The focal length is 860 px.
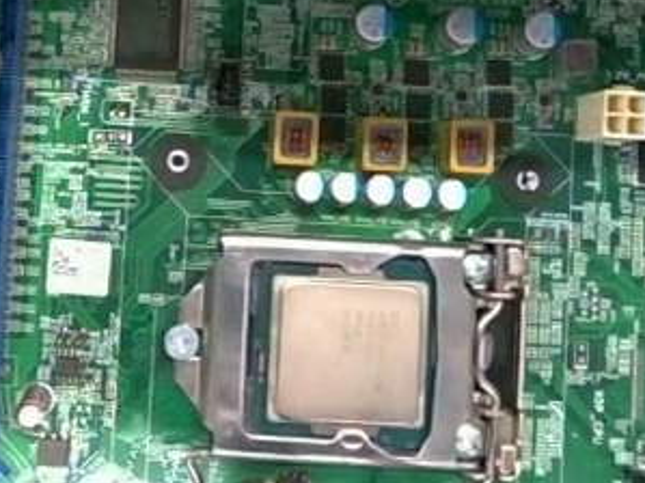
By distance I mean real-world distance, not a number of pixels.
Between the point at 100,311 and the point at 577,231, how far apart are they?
4.08 inches

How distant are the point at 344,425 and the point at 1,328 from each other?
73 mm

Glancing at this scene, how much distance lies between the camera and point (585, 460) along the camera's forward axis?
0.195 metres

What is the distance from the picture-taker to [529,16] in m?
0.188

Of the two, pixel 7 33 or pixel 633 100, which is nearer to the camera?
pixel 7 33

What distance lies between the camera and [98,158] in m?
0.177

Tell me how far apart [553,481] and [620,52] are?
0.093 meters

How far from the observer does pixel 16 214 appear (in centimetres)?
17.4

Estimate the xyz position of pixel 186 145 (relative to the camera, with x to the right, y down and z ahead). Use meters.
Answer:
(-0.029, -0.020, 0.179)

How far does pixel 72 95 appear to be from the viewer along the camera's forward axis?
0.574 ft

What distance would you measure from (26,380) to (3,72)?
0.065 m

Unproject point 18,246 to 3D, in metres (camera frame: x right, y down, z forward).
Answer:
(-0.064, 0.001, 0.175)

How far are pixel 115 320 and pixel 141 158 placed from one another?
3.5cm

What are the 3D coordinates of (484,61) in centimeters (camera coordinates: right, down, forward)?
(3.5, -3.9, 18.8)

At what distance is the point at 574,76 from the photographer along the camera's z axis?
190 millimetres

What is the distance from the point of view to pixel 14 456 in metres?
0.177

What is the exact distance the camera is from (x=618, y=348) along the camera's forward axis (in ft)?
0.641

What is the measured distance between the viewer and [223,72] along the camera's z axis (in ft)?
0.569

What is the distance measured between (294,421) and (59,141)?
7.6 cm
